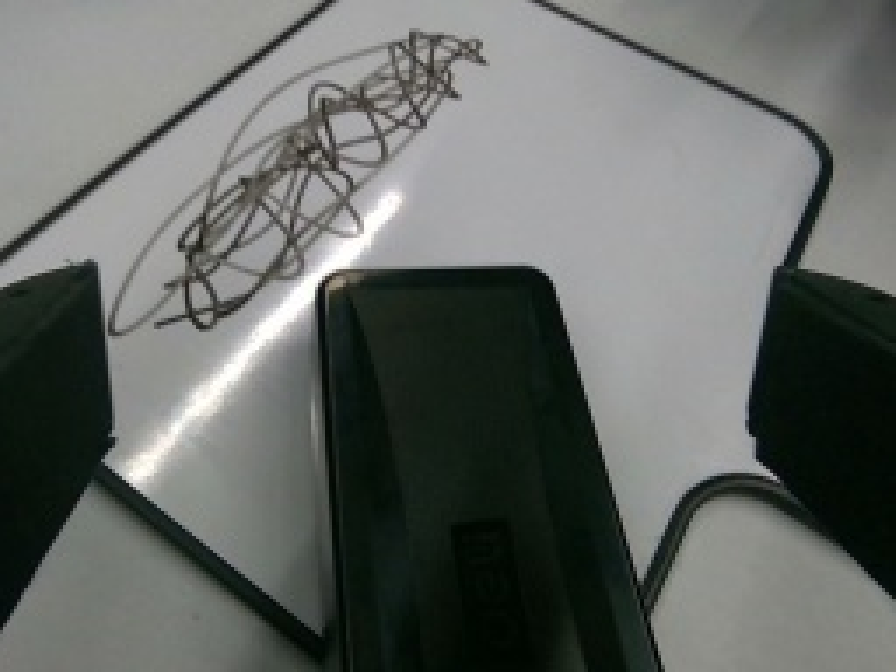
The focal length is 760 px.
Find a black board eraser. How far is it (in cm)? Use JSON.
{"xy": [481, 561], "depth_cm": 12.0}
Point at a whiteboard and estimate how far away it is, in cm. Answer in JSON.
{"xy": [449, 131], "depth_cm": 22.0}
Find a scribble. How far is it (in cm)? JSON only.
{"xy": [274, 204], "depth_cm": 19.9}
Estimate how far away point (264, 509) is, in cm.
15.3
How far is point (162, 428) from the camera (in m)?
0.161
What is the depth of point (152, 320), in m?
0.176
